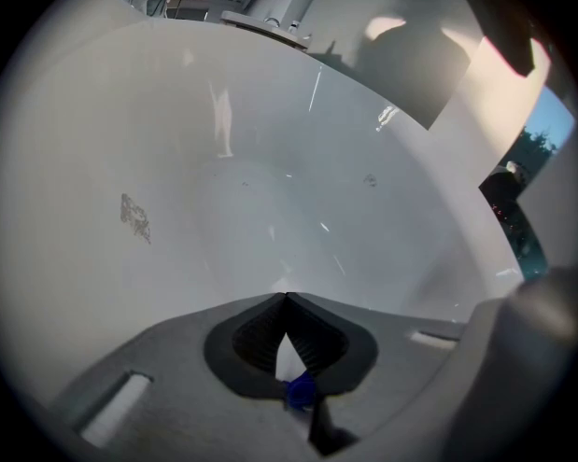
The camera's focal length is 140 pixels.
Query: Give the range difference of the spot at pixel column 303, row 285 relative to the spot at pixel column 263, row 341.
Result: 28.2 centimetres.
Query: Is the spot at pixel column 216, row 150 nearer than 30 centimetres to the camera or not? Answer yes or no.
Result: No.
Query: Camera distance of the spot at pixel column 262, row 146?
Result: 51.7 centimetres.
Query: Can you tell me whether the spot at pixel column 282, row 194 or the spot at pixel column 349, row 266 is closer to the camera?
Result: The spot at pixel column 349, row 266.
Query: How far does the camera sit from the spot at pixel column 262, row 107?
Result: 42.8 centimetres.
Query: Compute the norm of the vector from the spot at pixel column 349, row 266 to the spot at pixel column 262, row 107.
Result: 64.7 centimetres.
